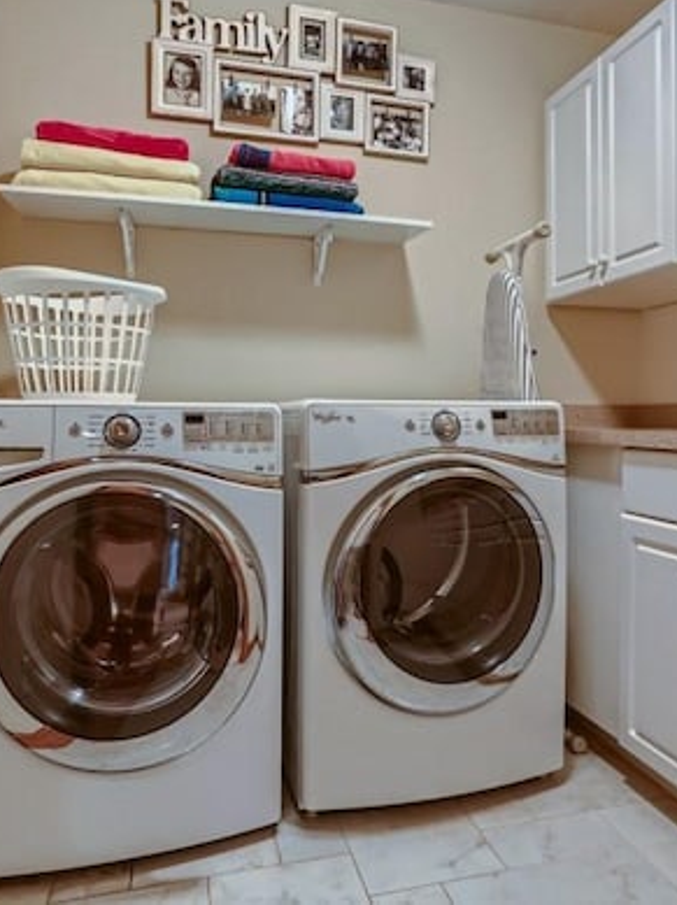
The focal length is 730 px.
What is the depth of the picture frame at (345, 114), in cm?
237.5
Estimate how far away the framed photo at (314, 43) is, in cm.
233.8
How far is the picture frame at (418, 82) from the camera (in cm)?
244.3
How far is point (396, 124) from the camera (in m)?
2.434
